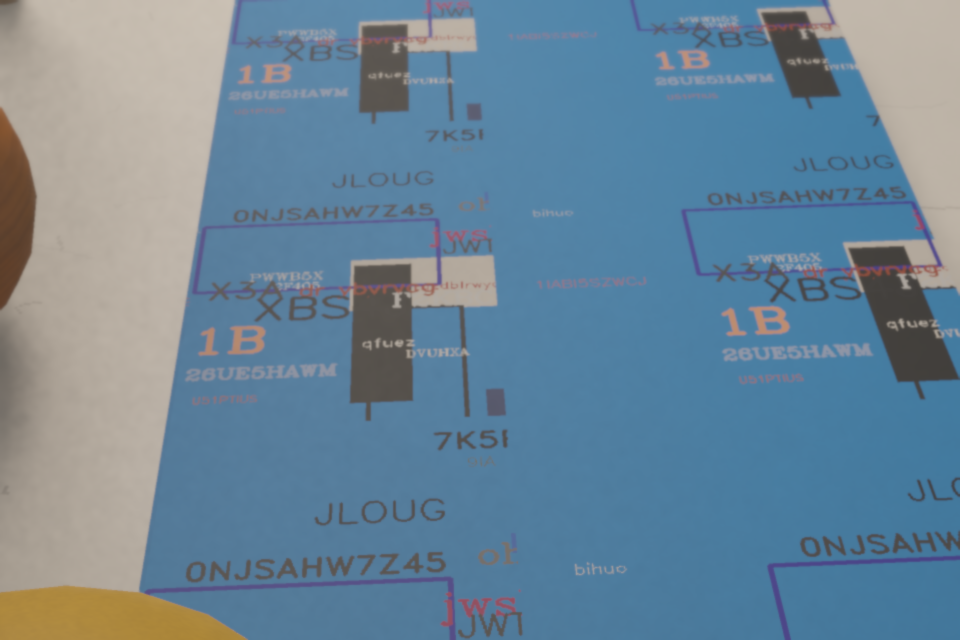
The camera is separated from the surface at (x=577, y=481) by 10 inches.
The camera is separated from the surface at (x=401, y=201) by 12 inches.
The camera is separated from the surface at (x=769, y=272) by 12 inches.
